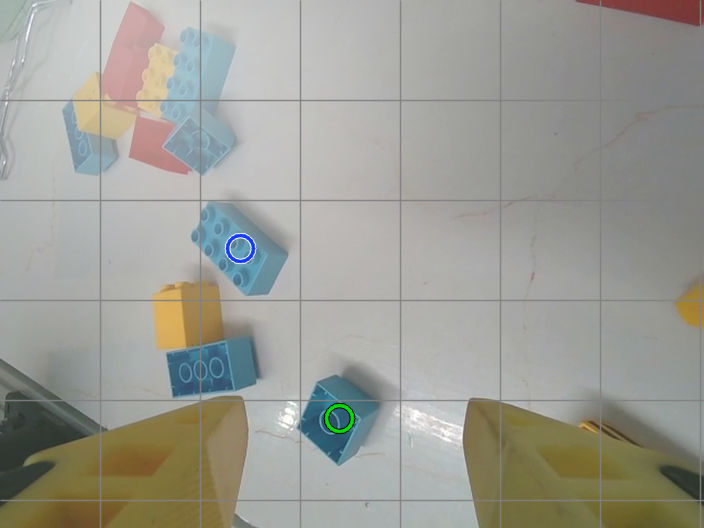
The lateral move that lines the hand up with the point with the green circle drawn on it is 0.8 centimeters left.
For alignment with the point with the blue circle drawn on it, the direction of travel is left.
